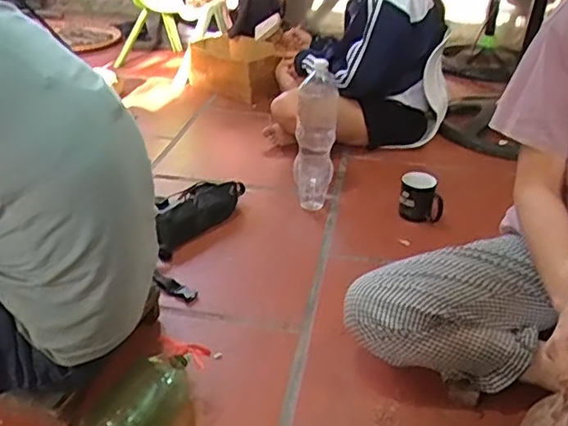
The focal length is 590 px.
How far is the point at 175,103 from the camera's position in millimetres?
2119

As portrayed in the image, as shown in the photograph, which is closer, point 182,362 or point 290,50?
point 182,362

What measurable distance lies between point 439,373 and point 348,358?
0.167 meters

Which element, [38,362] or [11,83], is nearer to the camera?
[11,83]

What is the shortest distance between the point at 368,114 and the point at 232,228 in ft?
1.945

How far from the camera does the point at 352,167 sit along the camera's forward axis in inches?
63.82

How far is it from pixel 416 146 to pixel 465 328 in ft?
3.415

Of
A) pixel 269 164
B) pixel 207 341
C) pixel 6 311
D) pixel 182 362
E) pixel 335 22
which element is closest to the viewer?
pixel 6 311

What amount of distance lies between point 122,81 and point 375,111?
3.085 feet

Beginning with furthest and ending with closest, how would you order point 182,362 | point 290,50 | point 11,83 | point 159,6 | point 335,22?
1. point 335,22
2. point 159,6
3. point 290,50
4. point 182,362
5. point 11,83

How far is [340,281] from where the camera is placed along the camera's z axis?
114.1 centimetres

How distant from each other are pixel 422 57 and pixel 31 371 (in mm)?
1308

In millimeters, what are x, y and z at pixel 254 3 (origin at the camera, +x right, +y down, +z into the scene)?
(-94, -666, 1876)

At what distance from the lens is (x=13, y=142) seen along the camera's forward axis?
683mm

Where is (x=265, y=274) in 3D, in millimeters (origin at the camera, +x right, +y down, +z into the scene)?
(-45, 149, 1418)

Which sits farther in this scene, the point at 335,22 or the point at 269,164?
the point at 335,22

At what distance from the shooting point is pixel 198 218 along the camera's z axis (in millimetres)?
1318

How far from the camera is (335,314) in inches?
42.08

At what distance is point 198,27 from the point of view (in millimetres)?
2220

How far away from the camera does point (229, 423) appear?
91.8cm

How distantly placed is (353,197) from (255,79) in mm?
838

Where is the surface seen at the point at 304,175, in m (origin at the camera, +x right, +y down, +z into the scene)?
(0.050, -0.091, 1.437)

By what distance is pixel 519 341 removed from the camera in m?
0.819
